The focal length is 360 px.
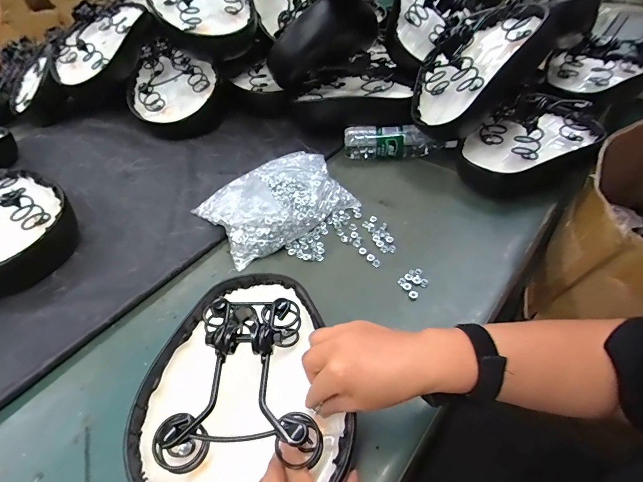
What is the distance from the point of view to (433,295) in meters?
0.52

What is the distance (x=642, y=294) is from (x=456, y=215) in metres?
0.27

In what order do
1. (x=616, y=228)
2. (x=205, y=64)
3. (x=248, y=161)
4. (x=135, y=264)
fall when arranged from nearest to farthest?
(x=616, y=228) → (x=135, y=264) → (x=248, y=161) → (x=205, y=64)

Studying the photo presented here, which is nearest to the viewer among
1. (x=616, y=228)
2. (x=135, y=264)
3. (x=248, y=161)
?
(x=616, y=228)

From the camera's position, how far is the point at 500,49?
649 millimetres

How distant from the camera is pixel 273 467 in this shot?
319 mm

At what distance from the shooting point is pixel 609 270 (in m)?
0.52

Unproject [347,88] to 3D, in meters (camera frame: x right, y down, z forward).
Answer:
(0.062, -0.363, 0.856)

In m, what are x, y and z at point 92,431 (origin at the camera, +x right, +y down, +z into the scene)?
(-0.272, 0.226, 0.428)

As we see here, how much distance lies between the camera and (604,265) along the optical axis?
522mm

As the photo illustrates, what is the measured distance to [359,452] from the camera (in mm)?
393

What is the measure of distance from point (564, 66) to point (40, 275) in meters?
1.13

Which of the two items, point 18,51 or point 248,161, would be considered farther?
point 18,51

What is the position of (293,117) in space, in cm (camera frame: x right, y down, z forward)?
(-6.6, -29.2, 84.9)

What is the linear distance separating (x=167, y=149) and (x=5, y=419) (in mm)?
569

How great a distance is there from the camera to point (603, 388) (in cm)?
29.8

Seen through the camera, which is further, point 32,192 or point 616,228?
point 32,192

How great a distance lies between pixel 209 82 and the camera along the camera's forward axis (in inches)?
32.40

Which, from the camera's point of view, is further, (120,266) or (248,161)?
(248,161)

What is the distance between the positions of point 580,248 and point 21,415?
804 millimetres

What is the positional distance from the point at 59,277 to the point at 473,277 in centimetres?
64.8

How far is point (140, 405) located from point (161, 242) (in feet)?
1.03

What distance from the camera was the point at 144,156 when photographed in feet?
2.63
